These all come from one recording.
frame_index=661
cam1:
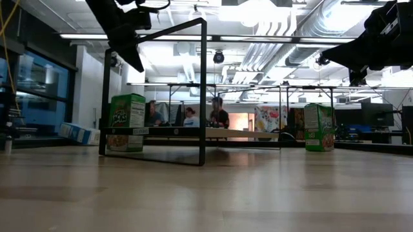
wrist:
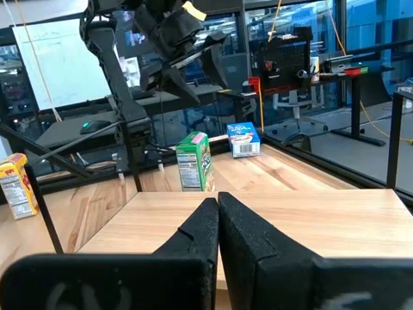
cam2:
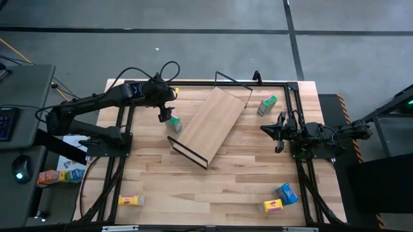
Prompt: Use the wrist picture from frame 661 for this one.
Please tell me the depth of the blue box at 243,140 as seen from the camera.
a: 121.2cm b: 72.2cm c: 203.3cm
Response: b

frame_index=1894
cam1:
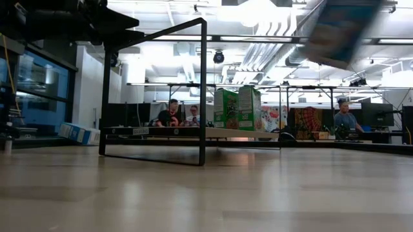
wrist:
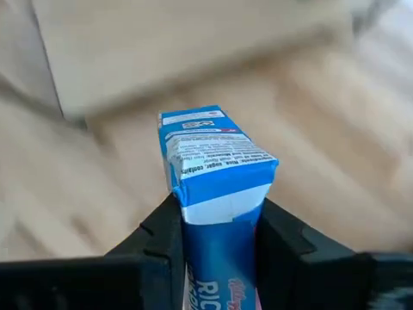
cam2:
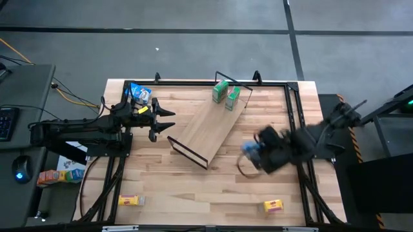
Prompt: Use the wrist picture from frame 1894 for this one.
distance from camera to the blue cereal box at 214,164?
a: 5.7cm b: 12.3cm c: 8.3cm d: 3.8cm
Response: c

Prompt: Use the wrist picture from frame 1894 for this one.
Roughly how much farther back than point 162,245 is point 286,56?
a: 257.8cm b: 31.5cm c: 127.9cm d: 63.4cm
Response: b

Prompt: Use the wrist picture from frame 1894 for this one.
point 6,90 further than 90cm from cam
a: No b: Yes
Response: a

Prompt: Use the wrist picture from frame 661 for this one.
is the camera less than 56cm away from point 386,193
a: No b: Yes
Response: b

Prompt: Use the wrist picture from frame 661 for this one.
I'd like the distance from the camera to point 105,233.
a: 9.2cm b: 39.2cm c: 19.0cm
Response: b

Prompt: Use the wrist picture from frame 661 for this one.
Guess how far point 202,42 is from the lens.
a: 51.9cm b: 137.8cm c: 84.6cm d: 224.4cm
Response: a

